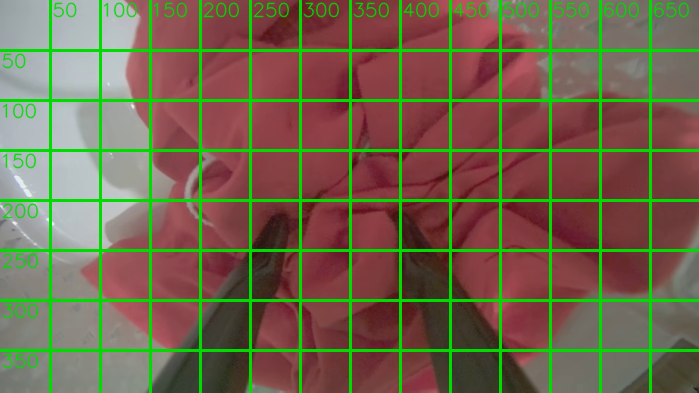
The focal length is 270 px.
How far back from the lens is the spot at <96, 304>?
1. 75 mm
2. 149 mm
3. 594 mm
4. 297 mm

2

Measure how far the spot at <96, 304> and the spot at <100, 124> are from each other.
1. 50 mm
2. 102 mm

2

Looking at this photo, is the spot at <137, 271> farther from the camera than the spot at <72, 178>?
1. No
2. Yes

1

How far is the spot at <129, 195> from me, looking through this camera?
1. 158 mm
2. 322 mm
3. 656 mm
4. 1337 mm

1

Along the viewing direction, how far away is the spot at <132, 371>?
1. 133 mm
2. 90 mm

1

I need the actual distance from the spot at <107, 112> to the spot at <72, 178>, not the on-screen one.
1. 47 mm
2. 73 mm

1

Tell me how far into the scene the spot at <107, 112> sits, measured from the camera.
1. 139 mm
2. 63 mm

1

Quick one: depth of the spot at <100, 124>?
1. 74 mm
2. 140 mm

2

